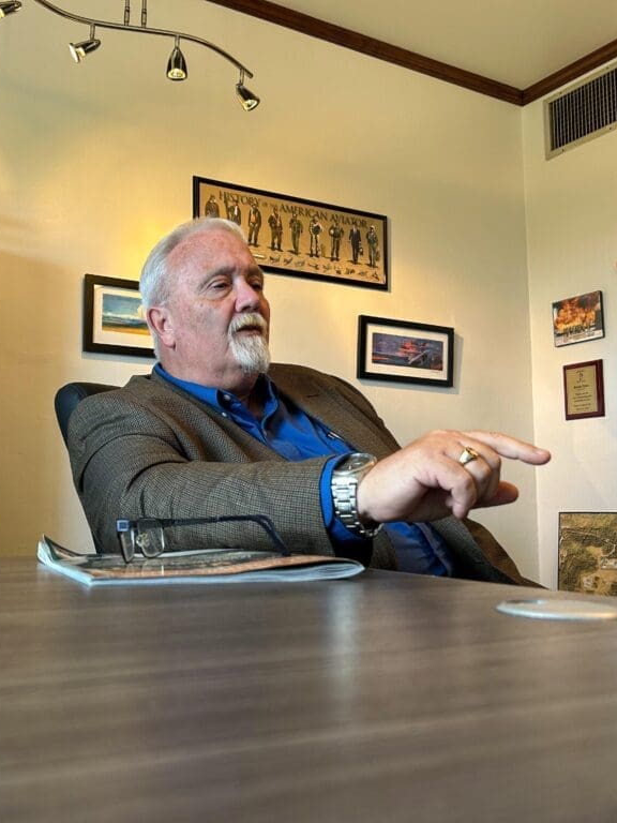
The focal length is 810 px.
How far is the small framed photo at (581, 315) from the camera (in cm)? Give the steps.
Edge pixels: (578, 294), (578, 343)
Actual size ≈ 22.1 cm
Apparent size = 343 - 294 = 49 px
Distance = focal length · actual size / apparent size = 810 · 22.1 / 49 = 365.3 cm
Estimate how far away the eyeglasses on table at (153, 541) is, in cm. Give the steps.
Edge pixels: (118, 541), (278, 535)
Actual size ≈ 17.9 cm
Apparent size = √((278 - 118)² + (541 - 535)²) = 160 px
Distance = focal length · actual size / apparent size = 810 · 17.9 / 160 = 90.6 cm
